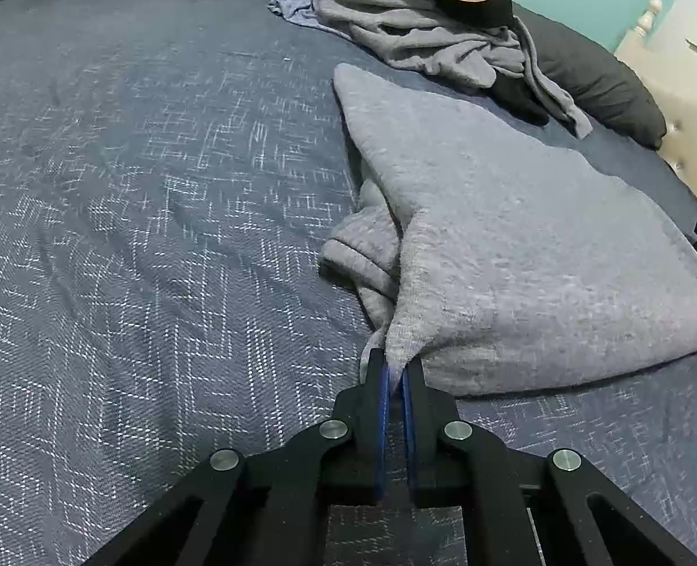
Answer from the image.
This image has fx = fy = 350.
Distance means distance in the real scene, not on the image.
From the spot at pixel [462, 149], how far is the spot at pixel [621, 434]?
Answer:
235 mm.
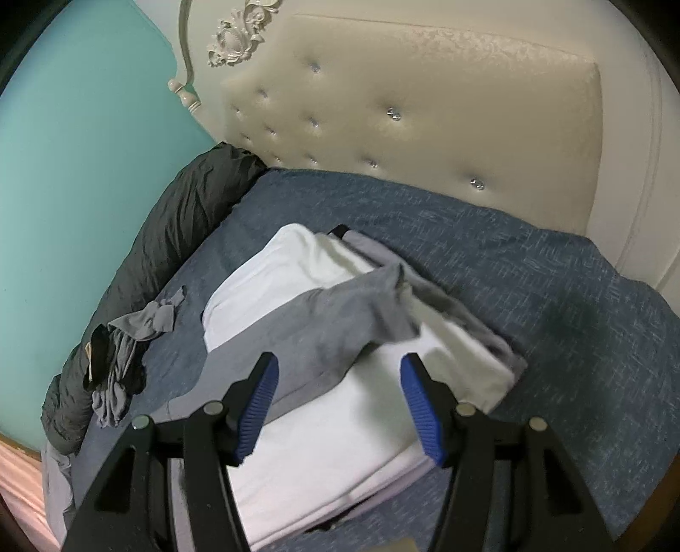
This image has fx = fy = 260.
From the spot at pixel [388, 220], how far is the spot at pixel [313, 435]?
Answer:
305 mm.
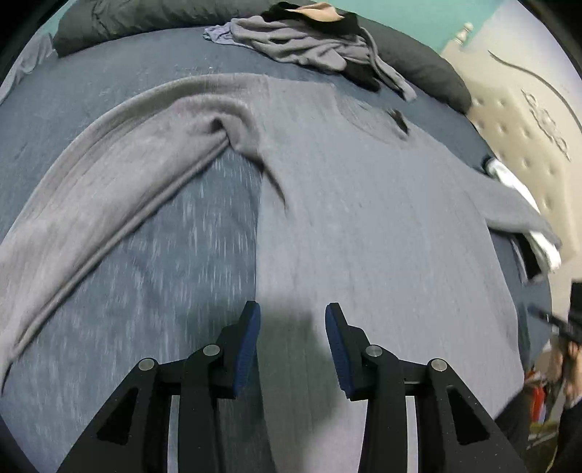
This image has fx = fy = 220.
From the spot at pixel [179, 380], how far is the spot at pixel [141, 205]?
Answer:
167 mm.
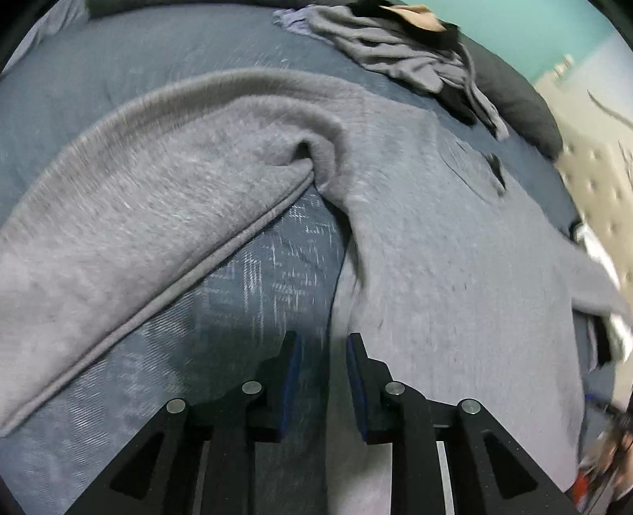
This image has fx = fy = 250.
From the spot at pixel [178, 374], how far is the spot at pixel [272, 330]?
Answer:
64 mm.
